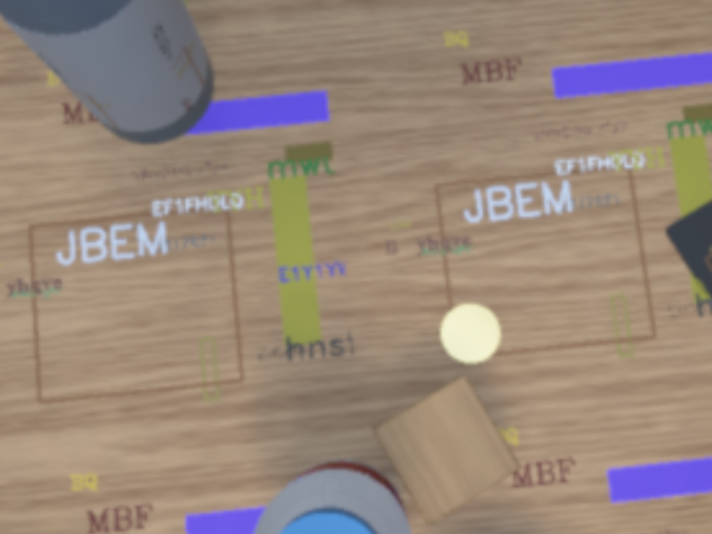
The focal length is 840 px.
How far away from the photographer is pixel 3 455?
1.009ft

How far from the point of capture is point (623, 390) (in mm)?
306

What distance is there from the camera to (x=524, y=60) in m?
0.33

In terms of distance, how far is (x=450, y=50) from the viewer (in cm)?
33.1

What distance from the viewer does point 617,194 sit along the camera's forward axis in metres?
0.32

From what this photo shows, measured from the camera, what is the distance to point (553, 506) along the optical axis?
0.30 metres

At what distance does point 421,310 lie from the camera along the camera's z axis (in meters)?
0.31

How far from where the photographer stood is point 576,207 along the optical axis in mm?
319
